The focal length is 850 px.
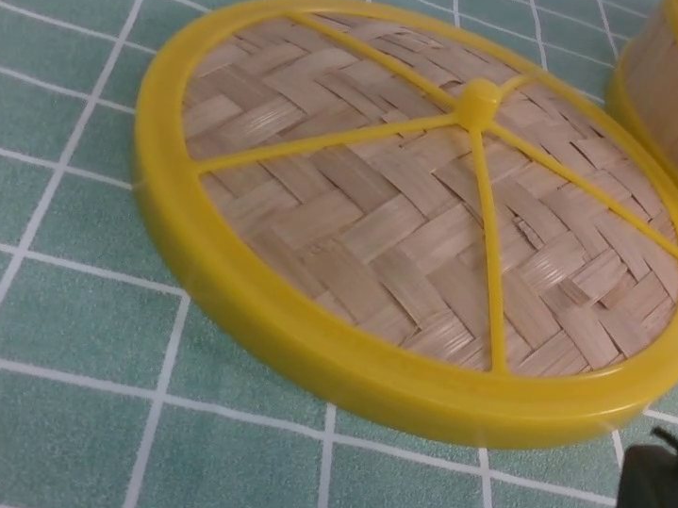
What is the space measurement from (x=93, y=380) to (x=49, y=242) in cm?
5.0

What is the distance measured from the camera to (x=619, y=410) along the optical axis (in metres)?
0.26

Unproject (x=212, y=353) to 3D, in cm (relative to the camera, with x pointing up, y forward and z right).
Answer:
(-2.9, 24.5, -3.6)

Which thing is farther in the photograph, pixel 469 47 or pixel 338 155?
pixel 469 47

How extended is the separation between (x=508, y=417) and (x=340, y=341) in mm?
54

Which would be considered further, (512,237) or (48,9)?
(48,9)

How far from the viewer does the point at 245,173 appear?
270mm

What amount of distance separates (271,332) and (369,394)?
0.03m

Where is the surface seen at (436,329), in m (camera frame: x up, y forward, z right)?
(-0.022, 0.251, 0.029)

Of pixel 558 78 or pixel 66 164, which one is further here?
pixel 558 78

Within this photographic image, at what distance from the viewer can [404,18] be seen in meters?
0.38

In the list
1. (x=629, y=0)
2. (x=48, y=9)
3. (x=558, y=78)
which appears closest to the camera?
(x=48, y=9)

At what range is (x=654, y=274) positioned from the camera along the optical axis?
0.996 ft

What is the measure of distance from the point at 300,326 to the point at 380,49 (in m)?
0.14

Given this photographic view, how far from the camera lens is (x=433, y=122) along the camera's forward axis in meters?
0.30

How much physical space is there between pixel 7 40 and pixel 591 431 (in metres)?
0.24

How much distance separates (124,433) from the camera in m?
0.22

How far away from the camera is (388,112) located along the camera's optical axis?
299 mm

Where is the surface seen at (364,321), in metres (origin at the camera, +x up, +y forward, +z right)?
(-0.020, 0.246, 0.007)

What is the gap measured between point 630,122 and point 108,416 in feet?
0.93

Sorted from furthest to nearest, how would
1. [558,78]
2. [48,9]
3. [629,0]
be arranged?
[629,0] → [558,78] → [48,9]

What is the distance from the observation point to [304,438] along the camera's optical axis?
0.23 meters

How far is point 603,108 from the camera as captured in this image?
42.3cm
